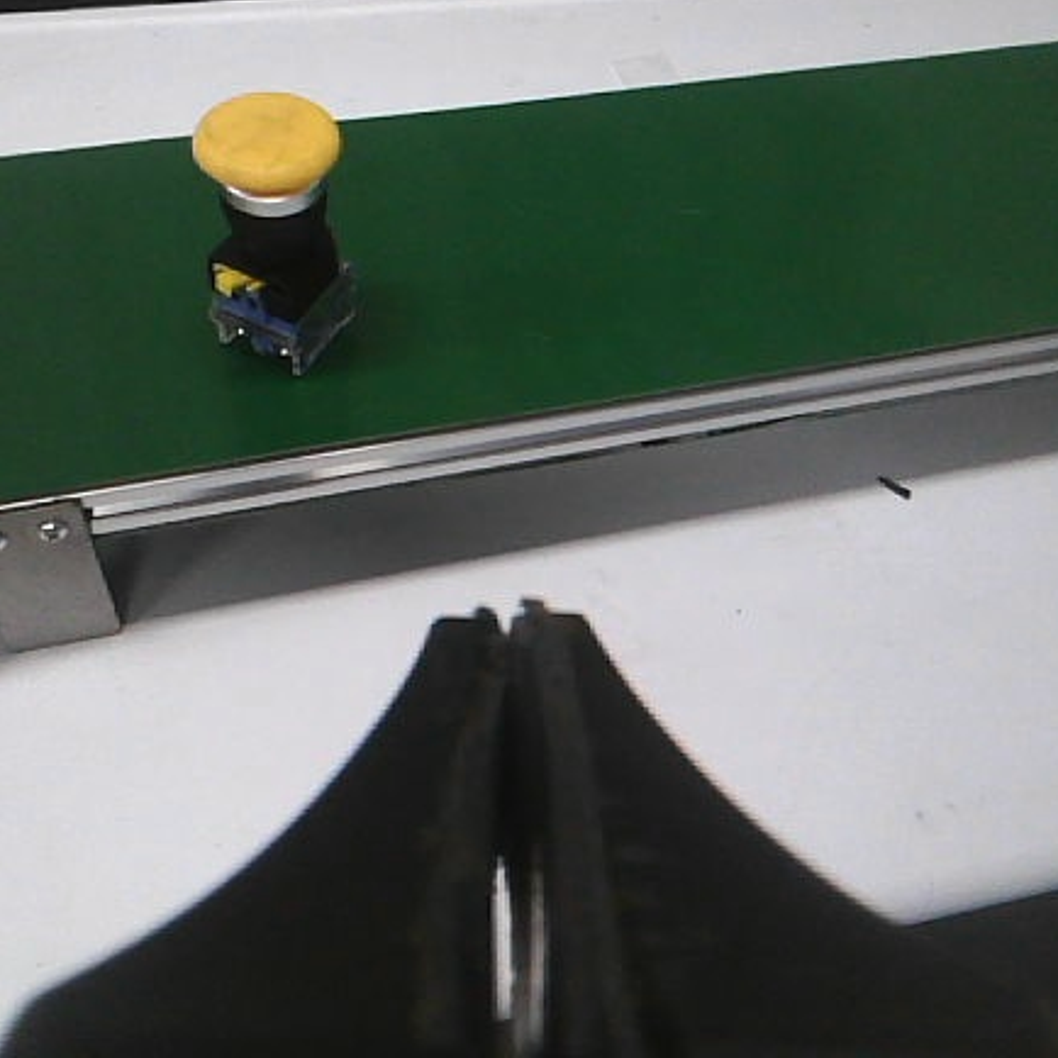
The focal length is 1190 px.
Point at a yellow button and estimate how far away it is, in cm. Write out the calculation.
Pixel: (269, 142)
Endpoints: (193, 145), (340, 145)
Span in the image = 340 − 193 = 147 px
Real span ≈ 3.7 cm
Depth = focal length × real span / span in the image = 1190 × 3.7 / 147 = 30.0 cm
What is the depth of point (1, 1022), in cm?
30.5
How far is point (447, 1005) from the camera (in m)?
0.062
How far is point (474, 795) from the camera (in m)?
0.086
